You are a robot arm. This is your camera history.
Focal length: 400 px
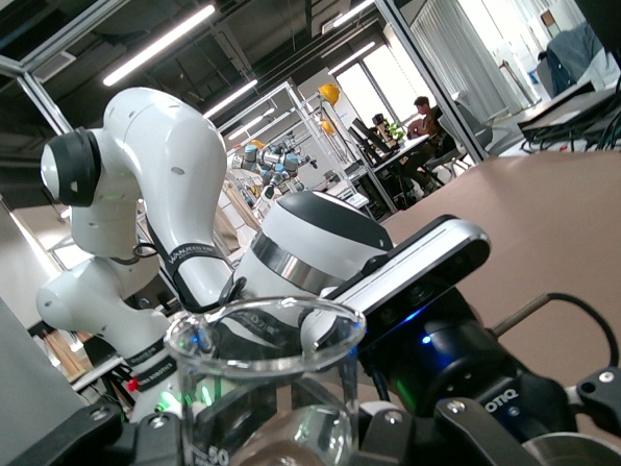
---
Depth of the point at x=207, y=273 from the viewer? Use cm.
45.0
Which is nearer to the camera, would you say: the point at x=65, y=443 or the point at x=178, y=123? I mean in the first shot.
point at x=65, y=443
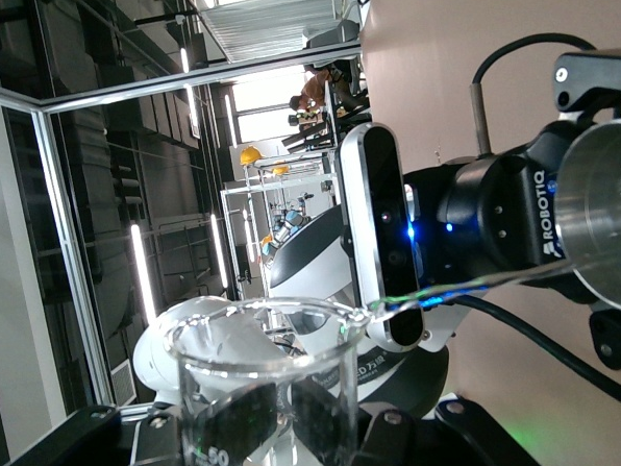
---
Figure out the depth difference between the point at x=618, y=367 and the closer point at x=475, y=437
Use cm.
8.2
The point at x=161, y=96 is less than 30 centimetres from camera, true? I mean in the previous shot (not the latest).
Nope
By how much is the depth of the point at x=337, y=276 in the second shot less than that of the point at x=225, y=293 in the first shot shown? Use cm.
6.1
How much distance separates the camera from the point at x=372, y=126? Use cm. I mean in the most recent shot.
24.2
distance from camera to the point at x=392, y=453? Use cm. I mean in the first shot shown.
9.6
